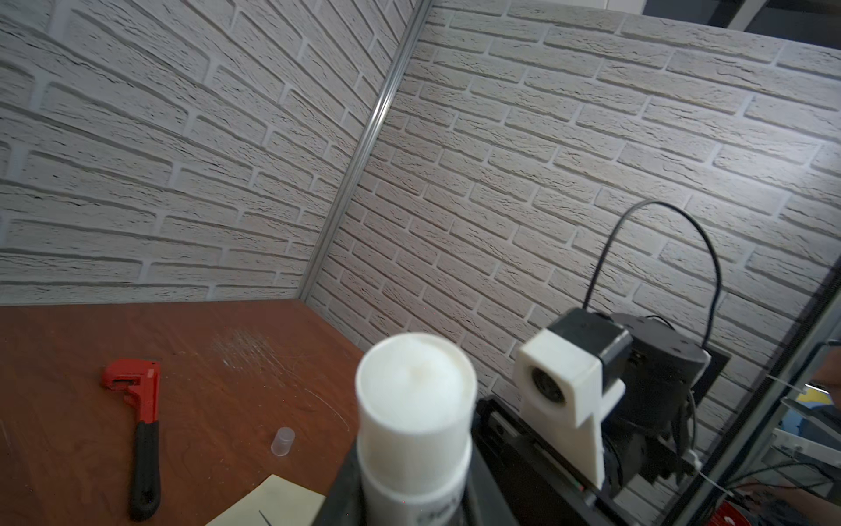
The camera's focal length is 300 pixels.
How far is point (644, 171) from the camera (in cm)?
61.0
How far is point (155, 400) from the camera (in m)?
0.385
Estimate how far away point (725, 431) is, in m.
0.554
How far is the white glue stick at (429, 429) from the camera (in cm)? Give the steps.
Physical size ≈ 2.2 cm
Edge pixels: (359, 429), (469, 429)
Size in the image = 469 - 359 = 110 px
Depth = focal length × physical size / size in the image = 300 × 2.2 / 110 = 6.0 cm
